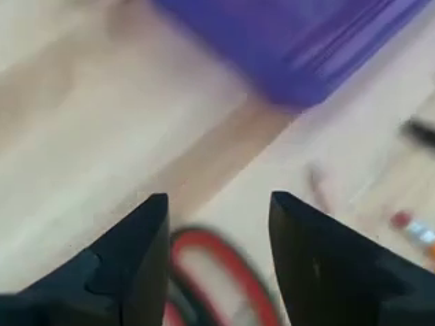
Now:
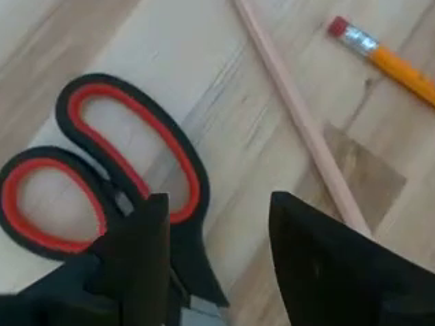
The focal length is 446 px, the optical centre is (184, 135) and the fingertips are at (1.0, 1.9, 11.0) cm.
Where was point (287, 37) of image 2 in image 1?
[358, 221]
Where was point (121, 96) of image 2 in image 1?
[213, 246]
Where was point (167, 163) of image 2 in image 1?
[249, 314]
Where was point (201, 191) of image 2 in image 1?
out of view
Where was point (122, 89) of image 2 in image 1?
[215, 241]
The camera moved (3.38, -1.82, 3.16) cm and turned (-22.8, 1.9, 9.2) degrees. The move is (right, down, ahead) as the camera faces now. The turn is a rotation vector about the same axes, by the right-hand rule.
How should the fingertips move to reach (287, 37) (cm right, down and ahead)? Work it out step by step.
Same point in image 1: (358, 221)
Lens distortion: small
Corrected for the turn = (358, 221) rotated by (22.8, -1.9, -9.2) degrees = (341, 14)
Parallax in x = 341 − 287 = 54 px
Pixels from centre = 341 − 184 = 157 px
Depth = (focal length × move right − pixels from centre × move ahead) ÷ parallax = (446 × 3.38 − 157 × 3.16) ÷ 54 = (1507.48 − 496.12) ÷ 54 = 1011.36 ÷ 54 = 18.7 cm
Right of the camera = (x − centre x) × depth ÷ focal length = (287 − 184) × 18.7 ÷ 446 = 4.3 cm
Down from the camera = (y − centre y) × depth ÷ focal length = (37 − 135) × 18.7 ÷ 446 = -4.1 cm
From the fingertips = (right, down, depth) − fingertips = (4.3, -4.1, 18.7) − (1.0, 1.9, 11.0) = (3.3, -6.0, 7.7) cm
Would the fingertips close on that exact spot? no
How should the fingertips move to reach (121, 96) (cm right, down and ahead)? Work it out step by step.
Same point in image 1: (213, 246)
Lens distortion: small
Corrected for the turn = (213, 246) rotated by (22.8, -1.9, -9.2) degrees = (201, 62)
Parallax in x = 201 − 121 = 80 px
Pixels from centre = 201 − 184 = 17 px
Depth = (focal length × move right − pixels from centre × move ahead) ÷ parallax = (446 × 3.38 − 17 × 3.16) ÷ 80 = (1507.48 − 53.72) ÷ 80 = 1453.76 ÷ 80 = 18.2 cm
Right of the camera = (x − centre x) × depth ÷ focal length = (121 − 184) × 18.2 ÷ 446 = -2.6 cm
Down from the camera = (y − centre y) × depth ÷ focal length = (96 − 135) × 18.2 ÷ 446 = -1.6 cm
From the fingertips = (right, down, depth) − fingertips = (-2.6, -1.6, 18.2) − (1.0, 1.9, 11.0) = (-3.6, -3.5, 7.2) cm
Would the fingertips close on that exact spot? no
